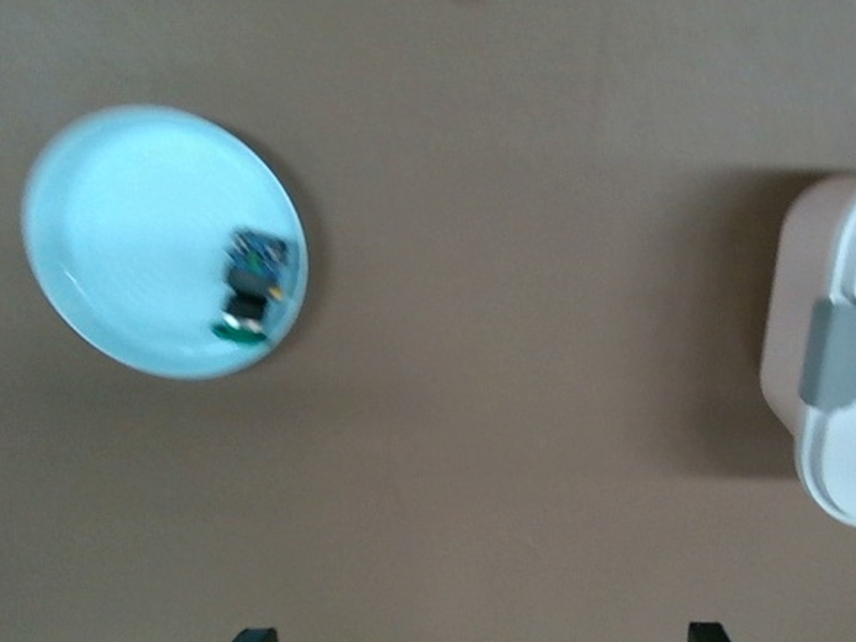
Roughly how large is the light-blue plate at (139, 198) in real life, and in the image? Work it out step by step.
Physical size ≈ 18.3 cm
Edge pixels: (75, 330), (252, 154)
Size in the image = sqrt((252 - 75)^2 + (330 - 154)^2) = 250 px
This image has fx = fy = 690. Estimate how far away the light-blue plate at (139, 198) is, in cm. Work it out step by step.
Depth = focal length * physical size / size in the image = 690 * 18.3 / 250 = 50.5 cm
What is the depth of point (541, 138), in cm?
49.4
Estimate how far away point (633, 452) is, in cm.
58.0
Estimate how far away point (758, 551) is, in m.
0.623
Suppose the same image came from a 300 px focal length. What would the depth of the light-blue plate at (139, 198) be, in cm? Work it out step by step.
Depth = focal length * physical size / size in the image = 300 * 18.3 / 250 = 22.0 cm
